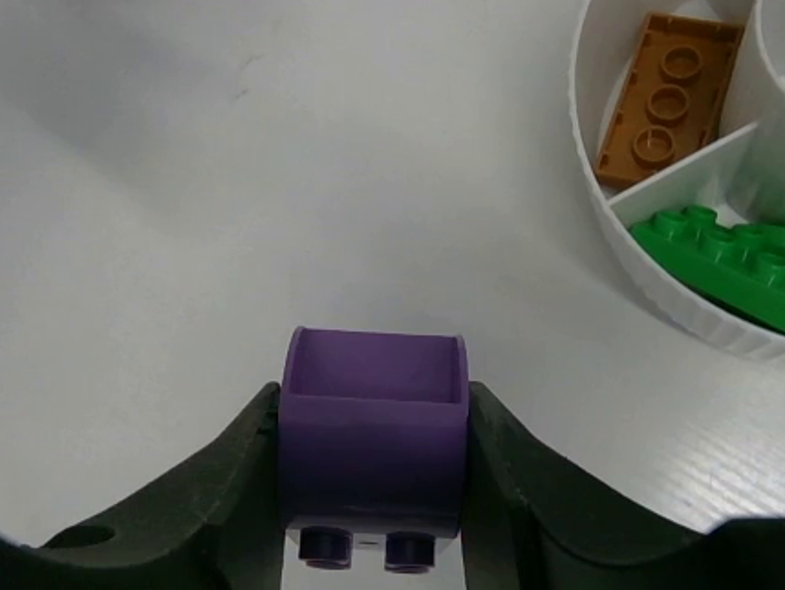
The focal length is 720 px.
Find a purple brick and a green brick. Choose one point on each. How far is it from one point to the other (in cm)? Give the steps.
Purple brick: at (377, 413), depth ≈ 12.2 cm
Green brick: at (776, 275), depth ≈ 18.9 cm
Gap in the image plane ≈ 10.8 cm
Depth gap = 18.9 − 12.2 = 6.7 cm
Distance = √(gap in the image plane² + depth gap²) = √(10.8² + 6.7²) = 12.7 cm
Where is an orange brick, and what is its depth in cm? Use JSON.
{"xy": [674, 96], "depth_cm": 24.3}
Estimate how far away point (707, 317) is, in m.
0.190
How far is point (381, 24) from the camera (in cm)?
33.0
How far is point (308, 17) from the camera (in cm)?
34.4
